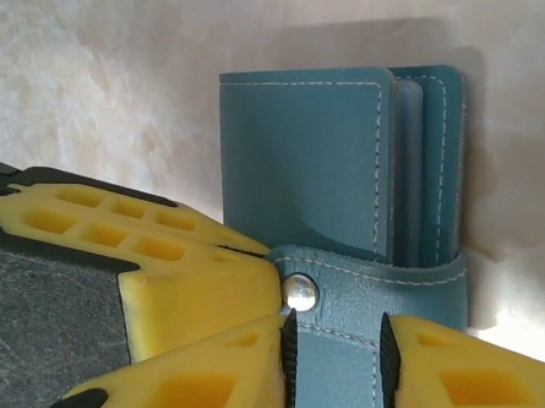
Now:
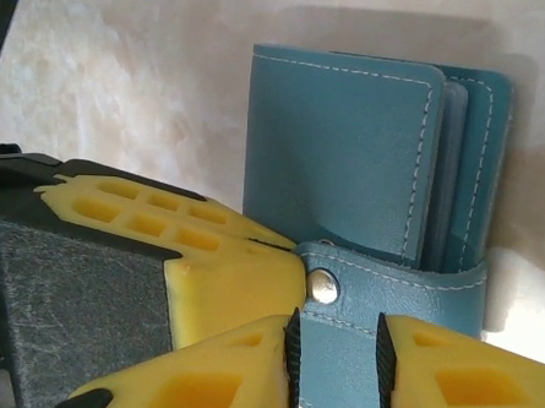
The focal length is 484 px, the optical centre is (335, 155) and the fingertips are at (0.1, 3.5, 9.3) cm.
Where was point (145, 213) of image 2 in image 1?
[104, 222]
